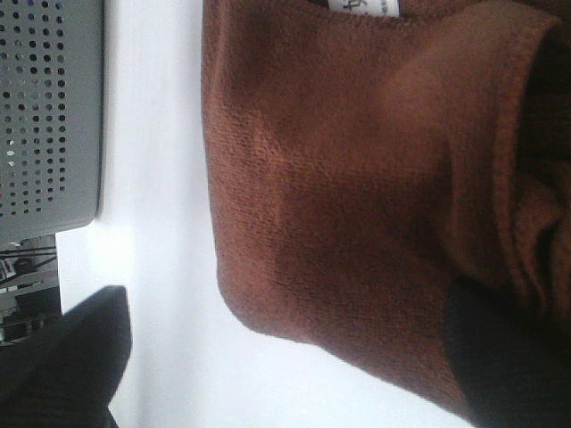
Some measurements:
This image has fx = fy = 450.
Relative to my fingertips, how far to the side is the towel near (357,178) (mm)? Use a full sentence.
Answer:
The left/right displacement of the towel near (357,178) relative to the tool tip is 22 millimeters right.
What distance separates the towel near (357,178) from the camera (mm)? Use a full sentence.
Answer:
The camera sees the towel near (357,178) at a depth of 135 millimeters.
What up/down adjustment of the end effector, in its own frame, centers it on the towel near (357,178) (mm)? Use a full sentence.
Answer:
The up/down offset of the towel near (357,178) from the tool axis, in the gripper frame, is 30 millimeters up.
